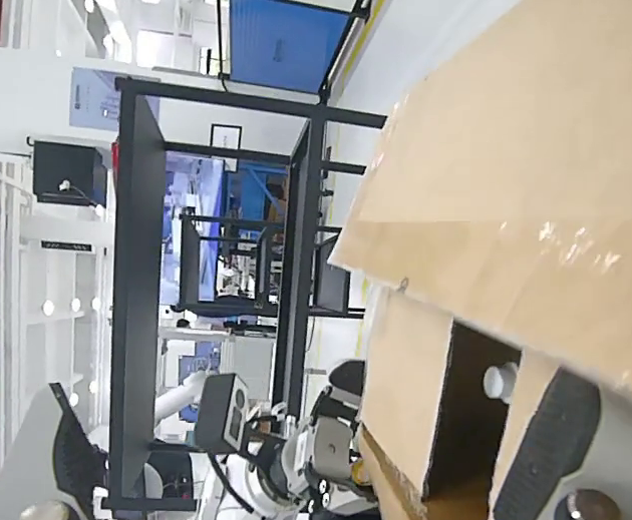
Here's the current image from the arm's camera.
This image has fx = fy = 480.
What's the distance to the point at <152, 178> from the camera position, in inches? 41.3 in
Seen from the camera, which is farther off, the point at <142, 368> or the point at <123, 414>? The point at <142, 368>
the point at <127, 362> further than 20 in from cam Yes
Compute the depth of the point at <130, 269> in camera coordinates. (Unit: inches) 35.5 in
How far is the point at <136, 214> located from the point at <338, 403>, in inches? 26.6 in
